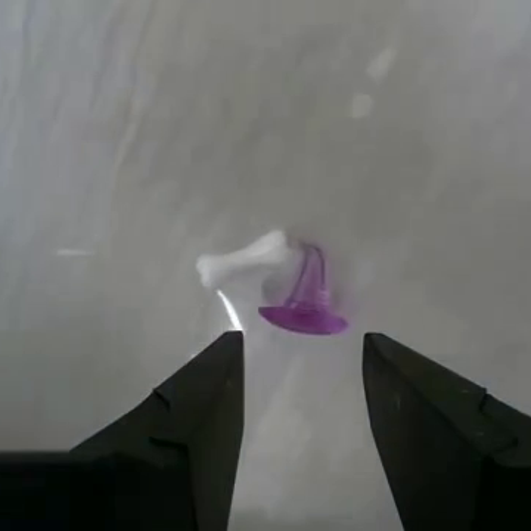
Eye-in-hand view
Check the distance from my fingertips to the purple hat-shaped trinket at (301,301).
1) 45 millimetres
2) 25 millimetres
2

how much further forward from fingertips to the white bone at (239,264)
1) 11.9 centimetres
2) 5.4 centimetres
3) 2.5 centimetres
3

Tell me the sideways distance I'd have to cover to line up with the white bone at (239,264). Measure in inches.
0.6 inches left

